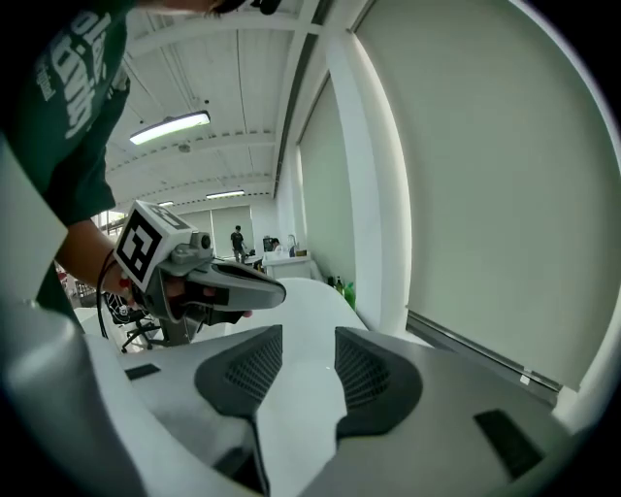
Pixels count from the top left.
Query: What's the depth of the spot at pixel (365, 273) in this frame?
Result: 643 millimeters.
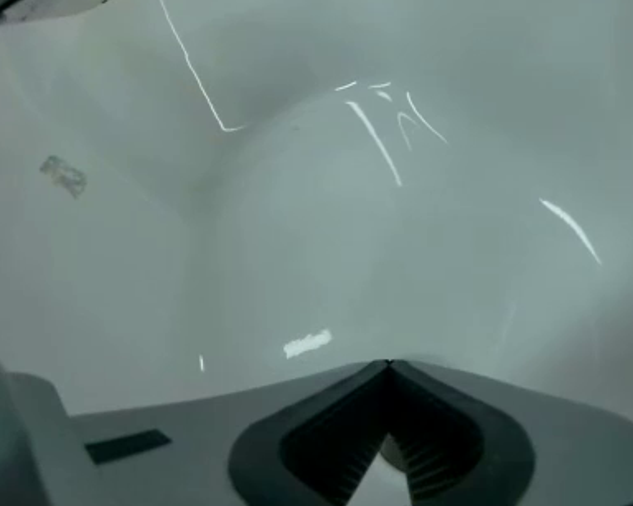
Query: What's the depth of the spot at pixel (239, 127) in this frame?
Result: 496 millimeters.
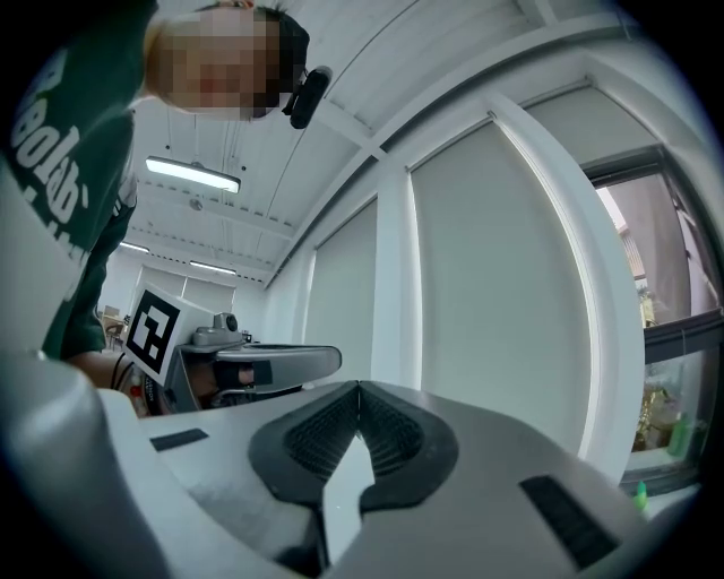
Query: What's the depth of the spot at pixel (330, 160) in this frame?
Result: 1366 millimeters.
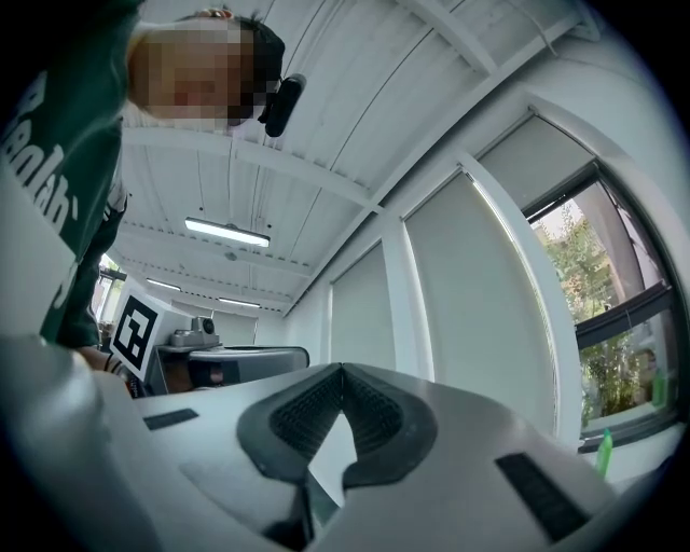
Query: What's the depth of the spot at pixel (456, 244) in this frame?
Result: 1027 millimeters.
